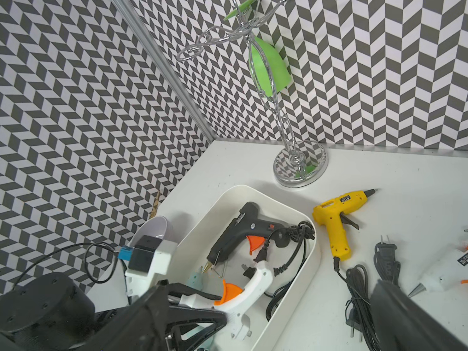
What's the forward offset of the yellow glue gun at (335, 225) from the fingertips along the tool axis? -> Approx. 247 mm.
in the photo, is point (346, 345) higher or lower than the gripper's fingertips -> Lower.
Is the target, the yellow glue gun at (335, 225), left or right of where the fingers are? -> right
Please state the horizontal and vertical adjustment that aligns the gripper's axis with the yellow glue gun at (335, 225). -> 149 mm to the right, 174 mm down.
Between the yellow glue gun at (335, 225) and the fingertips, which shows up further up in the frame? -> The yellow glue gun at (335, 225).
